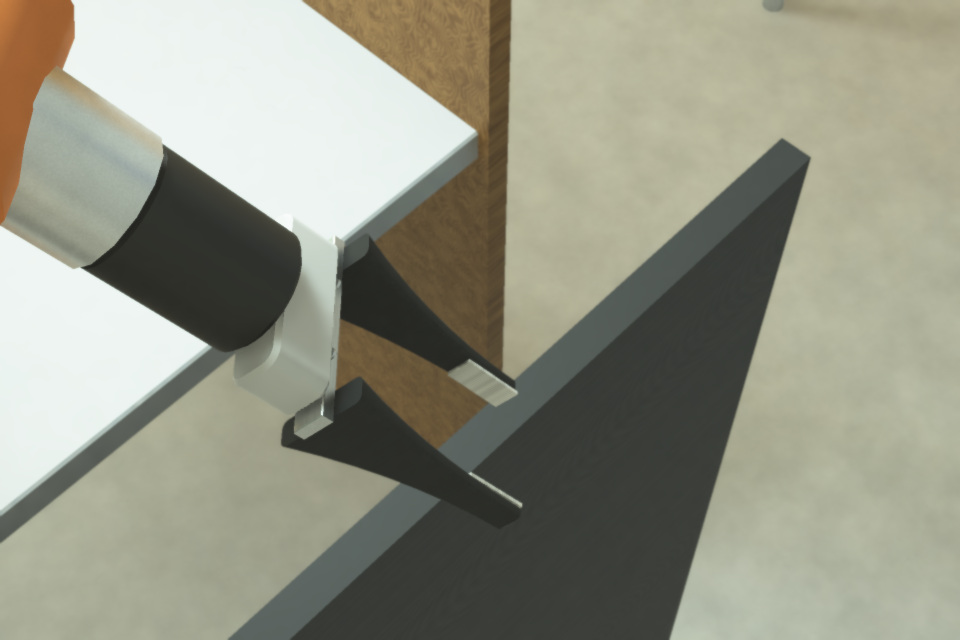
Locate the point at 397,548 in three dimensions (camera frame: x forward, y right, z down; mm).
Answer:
(697, -39, 107)

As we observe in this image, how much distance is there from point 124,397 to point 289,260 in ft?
1.38

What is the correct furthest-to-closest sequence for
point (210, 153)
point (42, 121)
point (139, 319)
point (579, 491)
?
point (210, 153) > point (139, 319) > point (579, 491) > point (42, 121)

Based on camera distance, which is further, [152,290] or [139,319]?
[139,319]

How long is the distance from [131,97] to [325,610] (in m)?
0.49

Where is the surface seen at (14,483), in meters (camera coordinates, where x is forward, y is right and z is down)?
(0.877, -0.274, 0.096)

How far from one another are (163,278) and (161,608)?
1.07 metres

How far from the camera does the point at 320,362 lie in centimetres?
53.0

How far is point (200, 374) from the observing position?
94.1 cm

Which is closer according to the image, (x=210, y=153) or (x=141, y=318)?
(x=141, y=318)

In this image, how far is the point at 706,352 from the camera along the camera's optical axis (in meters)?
0.90

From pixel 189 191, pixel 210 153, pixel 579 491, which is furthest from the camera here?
pixel 210 153

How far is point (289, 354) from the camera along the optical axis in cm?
51.9

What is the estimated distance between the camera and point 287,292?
0.52 m

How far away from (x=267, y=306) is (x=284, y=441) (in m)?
0.06

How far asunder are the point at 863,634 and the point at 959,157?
2.114 ft

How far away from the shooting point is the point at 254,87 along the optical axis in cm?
104.5

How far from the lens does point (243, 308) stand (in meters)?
0.51

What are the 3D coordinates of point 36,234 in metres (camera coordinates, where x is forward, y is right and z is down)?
(0.481, -0.143, -0.028)

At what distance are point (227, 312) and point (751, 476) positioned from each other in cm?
115.1

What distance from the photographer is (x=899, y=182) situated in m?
1.80

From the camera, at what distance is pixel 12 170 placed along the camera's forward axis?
45.1cm

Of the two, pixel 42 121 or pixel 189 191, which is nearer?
pixel 42 121
